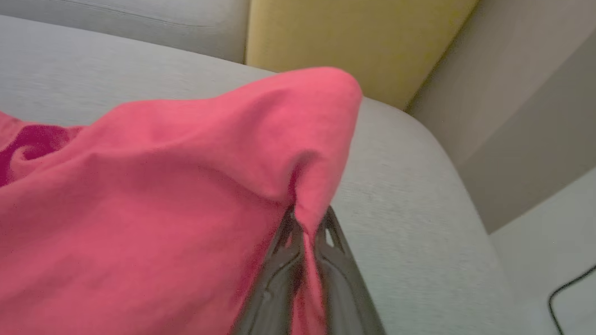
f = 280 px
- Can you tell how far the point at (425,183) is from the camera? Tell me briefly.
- The distance from the camera to the point at (425,183) is 12.7 inches.
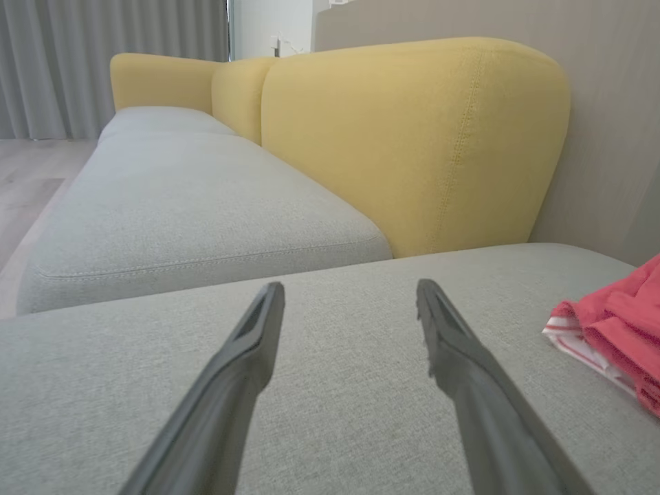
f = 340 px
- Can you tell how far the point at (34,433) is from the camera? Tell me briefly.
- The distance from the camera to the point at (34,433) is 7.0 inches.
